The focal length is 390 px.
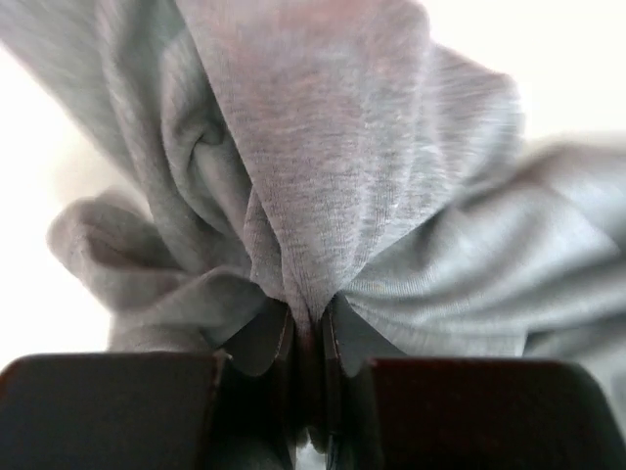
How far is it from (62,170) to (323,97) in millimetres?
119

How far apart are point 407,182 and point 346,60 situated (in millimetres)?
44

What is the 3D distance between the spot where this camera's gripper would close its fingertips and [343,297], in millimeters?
33

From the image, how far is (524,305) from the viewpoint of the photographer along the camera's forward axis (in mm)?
151

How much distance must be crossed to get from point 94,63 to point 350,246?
0.382 feet

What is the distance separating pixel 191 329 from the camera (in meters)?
0.161

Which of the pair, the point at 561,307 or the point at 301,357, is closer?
the point at 301,357

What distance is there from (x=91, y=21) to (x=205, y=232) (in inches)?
3.35

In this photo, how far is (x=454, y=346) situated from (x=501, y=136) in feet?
0.268

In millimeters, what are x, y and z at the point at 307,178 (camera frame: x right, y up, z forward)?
(-2, 19, 119)

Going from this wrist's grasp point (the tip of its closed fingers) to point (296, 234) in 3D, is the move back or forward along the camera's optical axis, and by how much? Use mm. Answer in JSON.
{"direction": "back", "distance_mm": 30}

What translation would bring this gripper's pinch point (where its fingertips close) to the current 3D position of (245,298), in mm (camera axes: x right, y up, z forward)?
(-26, -6, 3)

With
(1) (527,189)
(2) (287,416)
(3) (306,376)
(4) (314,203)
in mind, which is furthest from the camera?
(1) (527,189)

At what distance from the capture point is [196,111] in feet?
0.451

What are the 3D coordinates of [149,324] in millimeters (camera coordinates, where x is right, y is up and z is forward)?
(-71, -36, 163)

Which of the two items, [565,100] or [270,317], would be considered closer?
[270,317]

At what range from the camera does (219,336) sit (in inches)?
6.35

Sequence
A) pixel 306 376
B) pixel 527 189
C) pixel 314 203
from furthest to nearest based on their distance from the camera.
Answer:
1. pixel 527 189
2. pixel 314 203
3. pixel 306 376

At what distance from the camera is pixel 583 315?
0.510ft

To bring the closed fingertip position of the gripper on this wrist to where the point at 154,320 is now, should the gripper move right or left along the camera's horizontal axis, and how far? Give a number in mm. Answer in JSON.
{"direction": "left", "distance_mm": 67}

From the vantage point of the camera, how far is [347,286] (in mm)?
140

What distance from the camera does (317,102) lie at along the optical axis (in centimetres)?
11.9

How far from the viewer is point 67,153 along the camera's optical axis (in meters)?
0.159

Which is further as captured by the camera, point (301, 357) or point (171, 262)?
point (171, 262)

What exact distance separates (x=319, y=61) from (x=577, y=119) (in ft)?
0.380

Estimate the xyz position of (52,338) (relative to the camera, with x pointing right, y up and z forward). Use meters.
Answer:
(-0.129, -0.048, 0.186)

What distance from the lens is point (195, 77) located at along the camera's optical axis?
0.132 m
